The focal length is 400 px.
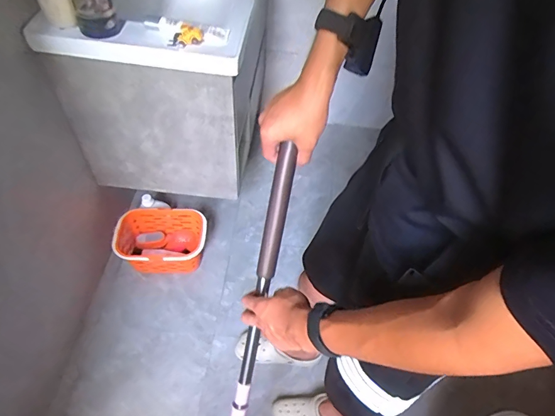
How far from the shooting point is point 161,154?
133.4cm

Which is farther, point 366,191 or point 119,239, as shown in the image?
point 119,239

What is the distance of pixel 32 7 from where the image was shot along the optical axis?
45.92 inches

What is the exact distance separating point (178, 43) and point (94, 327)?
94.9 centimetres

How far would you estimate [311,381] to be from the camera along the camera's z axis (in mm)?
1286

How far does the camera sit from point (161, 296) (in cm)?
150.8

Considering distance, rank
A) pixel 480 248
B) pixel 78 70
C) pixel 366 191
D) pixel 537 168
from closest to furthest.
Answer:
pixel 537 168 < pixel 480 248 < pixel 366 191 < pixel 78 70

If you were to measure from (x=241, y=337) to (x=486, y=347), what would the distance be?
46.72 inches

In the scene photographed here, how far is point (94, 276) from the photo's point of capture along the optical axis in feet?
4.78

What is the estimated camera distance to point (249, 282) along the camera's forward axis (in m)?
1.54

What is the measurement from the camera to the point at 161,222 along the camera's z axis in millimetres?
1612

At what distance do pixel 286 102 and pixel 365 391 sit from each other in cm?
46.1

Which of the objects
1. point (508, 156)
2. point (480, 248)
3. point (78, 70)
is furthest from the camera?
point (78, 70)

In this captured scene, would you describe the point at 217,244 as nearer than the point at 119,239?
No

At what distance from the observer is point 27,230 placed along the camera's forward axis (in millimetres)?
1168

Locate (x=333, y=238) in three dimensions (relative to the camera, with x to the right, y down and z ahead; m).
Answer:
(0.103, 0.057, 0.719)

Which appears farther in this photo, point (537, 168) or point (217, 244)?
point (217, 244)

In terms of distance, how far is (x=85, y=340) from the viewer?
4.391ft

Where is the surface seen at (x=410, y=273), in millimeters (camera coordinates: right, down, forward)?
(144, 71, 420)

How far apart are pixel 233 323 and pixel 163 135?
689 mm

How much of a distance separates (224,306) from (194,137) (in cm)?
62.3

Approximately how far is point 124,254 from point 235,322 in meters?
0.46

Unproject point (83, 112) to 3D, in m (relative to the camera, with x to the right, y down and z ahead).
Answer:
(-0.544, -0.265, 1.200)
